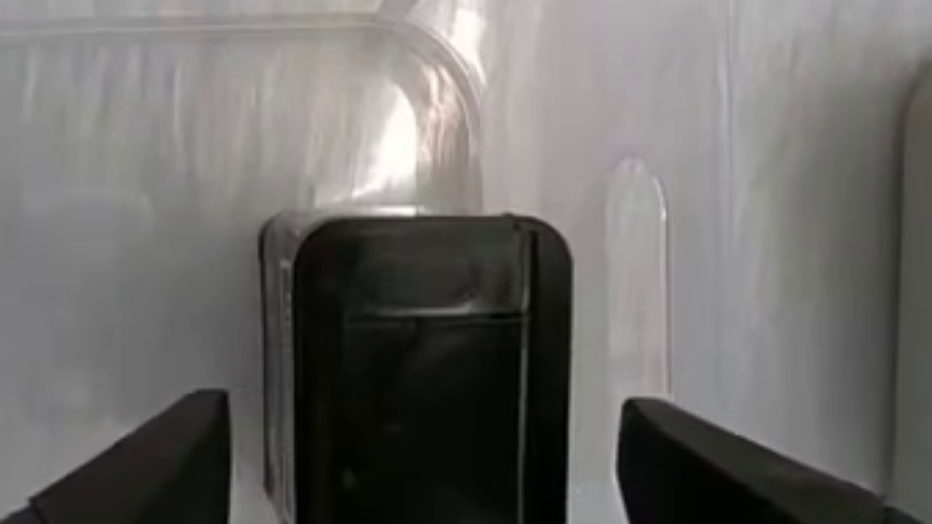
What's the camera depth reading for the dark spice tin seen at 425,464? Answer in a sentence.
The depth of the dark spice tin seen at 425,464 is 9.6 centimeters.
